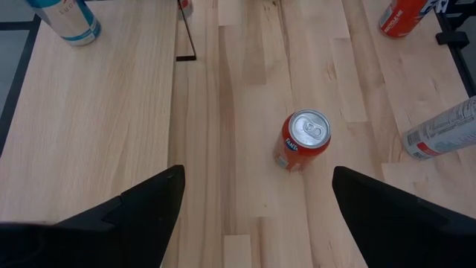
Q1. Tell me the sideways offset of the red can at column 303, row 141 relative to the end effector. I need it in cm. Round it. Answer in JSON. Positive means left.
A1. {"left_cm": -7}

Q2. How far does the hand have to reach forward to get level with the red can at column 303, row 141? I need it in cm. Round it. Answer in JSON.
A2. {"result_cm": 19}

